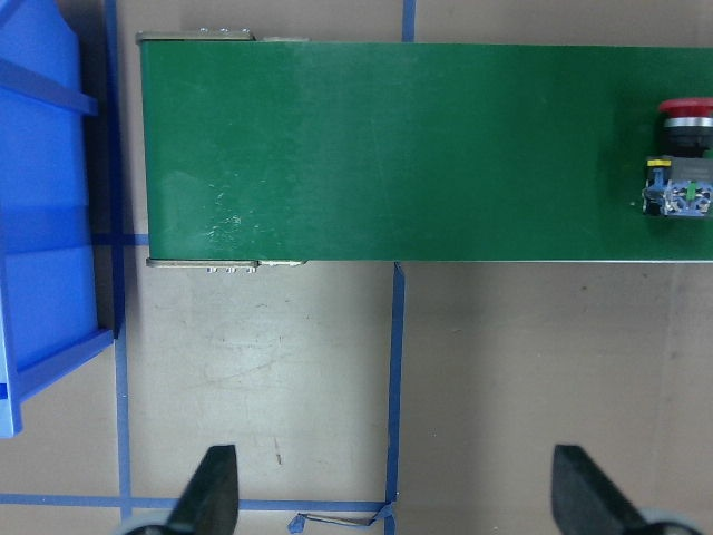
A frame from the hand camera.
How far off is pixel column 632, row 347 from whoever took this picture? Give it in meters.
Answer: 0.456 meters
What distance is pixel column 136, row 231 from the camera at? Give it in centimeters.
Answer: 43.7 centimeters
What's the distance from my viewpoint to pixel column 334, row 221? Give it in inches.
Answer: 14.5 inches
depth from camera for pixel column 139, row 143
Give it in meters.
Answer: 0.427 meters
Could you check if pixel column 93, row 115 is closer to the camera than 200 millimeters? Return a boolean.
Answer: False
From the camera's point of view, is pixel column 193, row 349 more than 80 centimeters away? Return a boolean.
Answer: False
